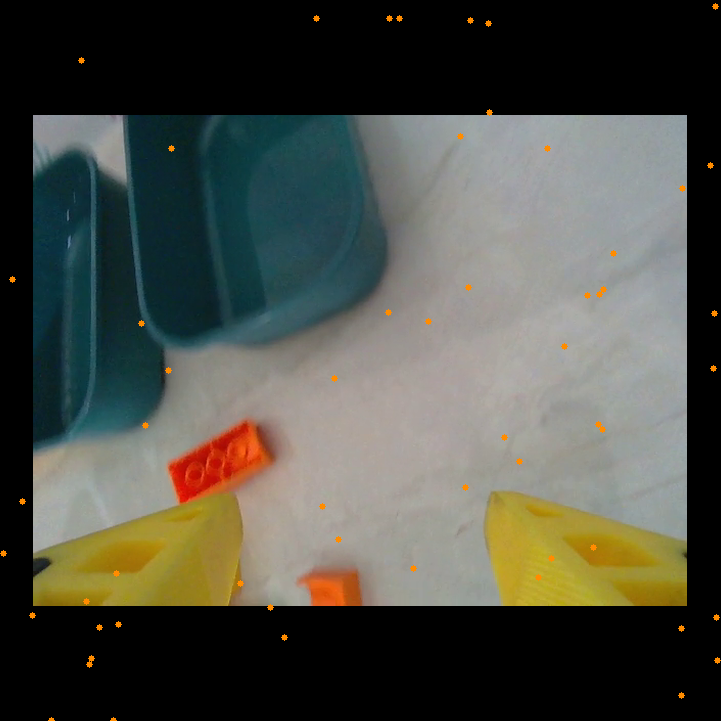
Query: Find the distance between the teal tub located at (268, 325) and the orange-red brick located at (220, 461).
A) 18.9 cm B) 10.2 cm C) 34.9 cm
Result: B
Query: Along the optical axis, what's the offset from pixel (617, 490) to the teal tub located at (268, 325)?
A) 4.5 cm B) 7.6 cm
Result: A
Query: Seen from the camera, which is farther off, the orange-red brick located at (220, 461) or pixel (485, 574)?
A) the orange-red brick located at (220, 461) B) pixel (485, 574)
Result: A
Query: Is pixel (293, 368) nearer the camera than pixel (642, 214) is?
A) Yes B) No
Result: B
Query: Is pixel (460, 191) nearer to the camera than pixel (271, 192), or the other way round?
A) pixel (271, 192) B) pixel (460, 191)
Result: B
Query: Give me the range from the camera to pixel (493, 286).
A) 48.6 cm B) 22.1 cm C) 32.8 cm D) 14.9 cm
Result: B
